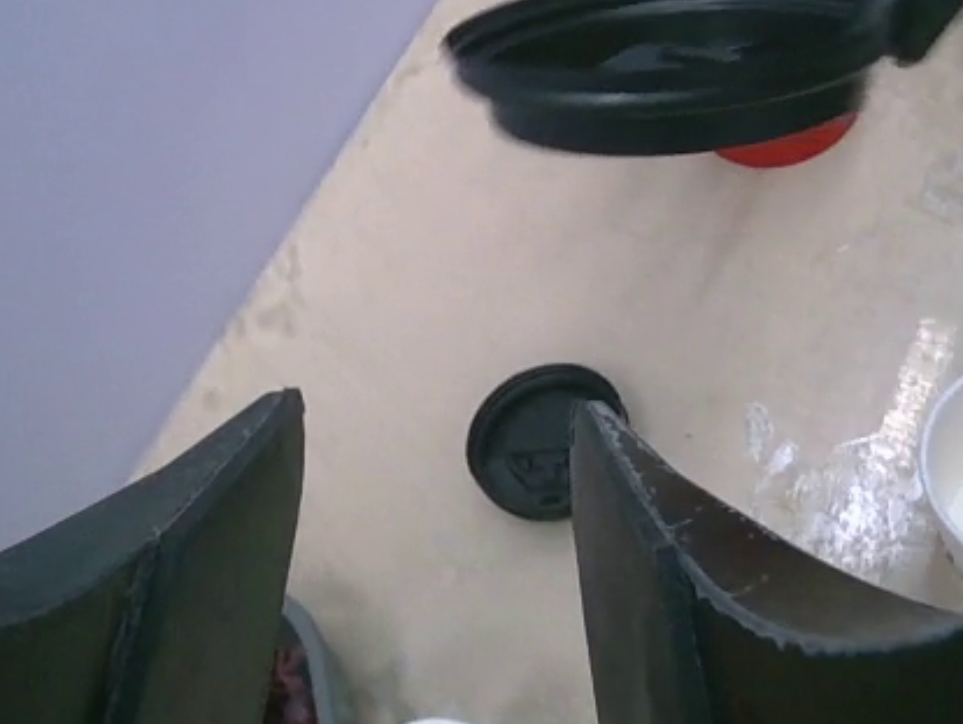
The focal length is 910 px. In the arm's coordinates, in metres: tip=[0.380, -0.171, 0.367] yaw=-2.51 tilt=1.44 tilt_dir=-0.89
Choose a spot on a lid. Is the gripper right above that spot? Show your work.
Lid: at (519, 443)
Going straight down, the gripper lands at: (754, 715)
Gap right in the image ~ -0.106 m
Gap up in the image ~ 0.148 m
Image right, in the arm's axes = (cos(yaw), sin(yaw)) = (cos(-2.51), sin(-2.51)) = (-0.807, -0.590)
Image up, in the arm's axes = (-sin(yaw), cos(yaw)) = (0.590, -0.807)
Move = gap right * image right + gap up * image up = -0.106 * (-0.807, -0.590) + 0.148 * (0.590, -0.807) = (0.173, -0.057) m
Goal = tip + move = (0.380, -0.171) + (0.173, -0.057) = (0.553, -0.228) m
Distance to move = sqrt(0.173**2 + (-0.057)**2) = 0.182 m
Lined up (within 0.02 m)? 0.182 >= 0.02, so no
